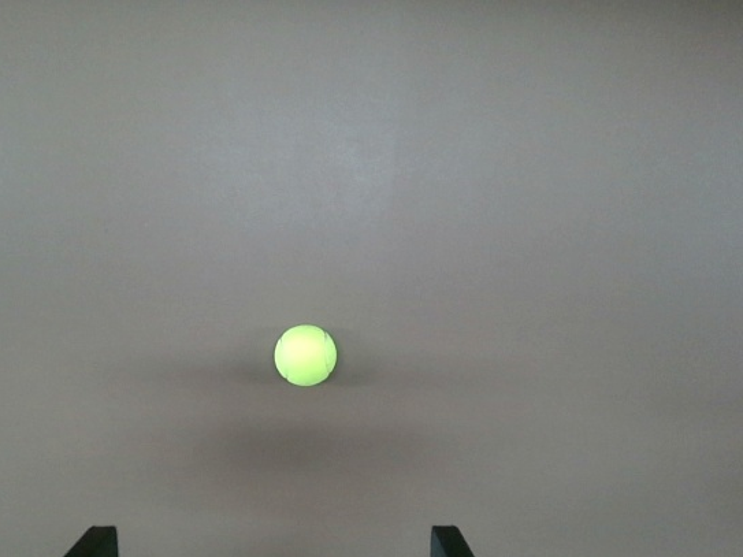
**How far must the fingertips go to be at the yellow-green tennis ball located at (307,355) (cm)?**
38.3 centimeters

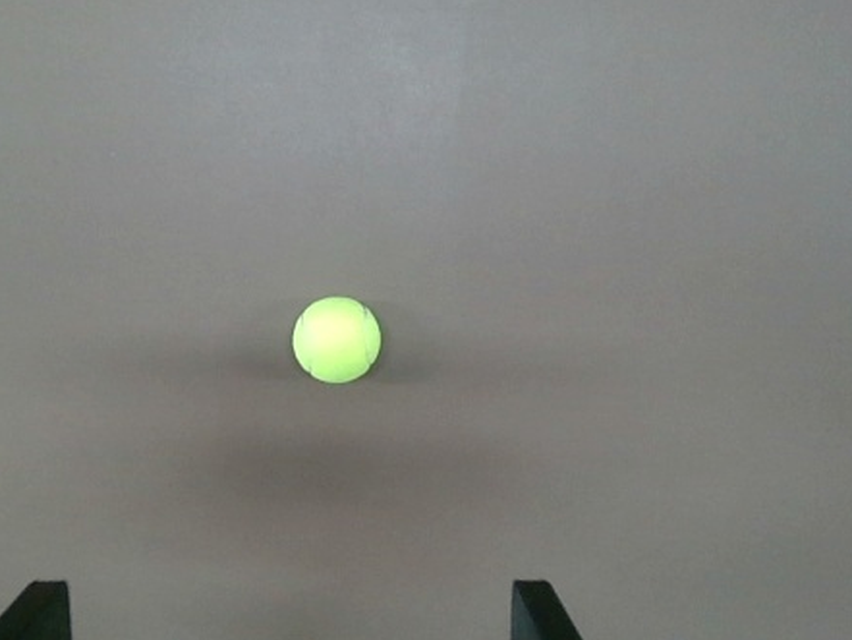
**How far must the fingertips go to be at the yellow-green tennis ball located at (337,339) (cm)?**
38.3 centimeters

